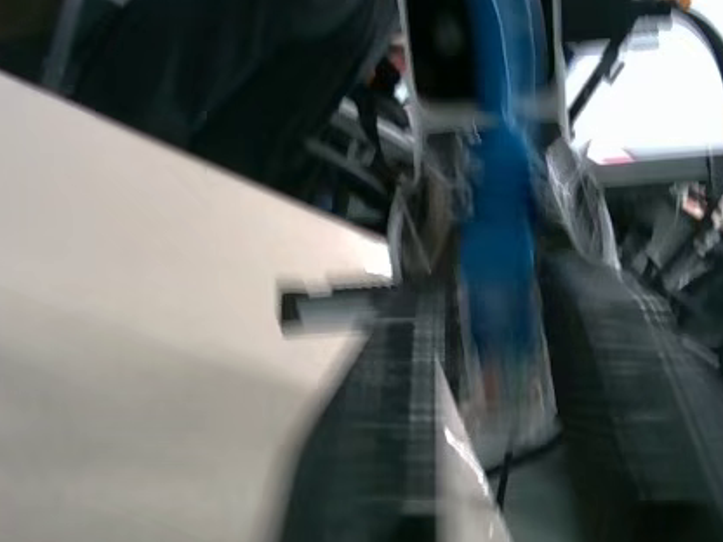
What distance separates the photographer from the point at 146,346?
1.179ft

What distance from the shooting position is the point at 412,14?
7.24 inches

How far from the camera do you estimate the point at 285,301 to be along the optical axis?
201 mm

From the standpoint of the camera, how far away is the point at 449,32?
182 mm

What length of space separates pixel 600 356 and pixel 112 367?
0.308m

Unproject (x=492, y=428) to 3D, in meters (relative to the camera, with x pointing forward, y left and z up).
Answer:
(0.105, -0.020, -0.024)

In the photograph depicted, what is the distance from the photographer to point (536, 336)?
0.325 ft

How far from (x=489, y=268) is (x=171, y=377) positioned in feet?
0.913

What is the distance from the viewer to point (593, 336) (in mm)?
68

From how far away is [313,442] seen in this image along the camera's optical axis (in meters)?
0.068

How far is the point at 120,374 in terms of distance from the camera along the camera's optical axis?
33.5cm

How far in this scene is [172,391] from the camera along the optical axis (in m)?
0.342

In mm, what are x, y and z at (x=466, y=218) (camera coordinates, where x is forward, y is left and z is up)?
(101, -16, 8)

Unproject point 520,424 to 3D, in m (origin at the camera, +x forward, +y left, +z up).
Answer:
(0.103, -0.024, -0.023)
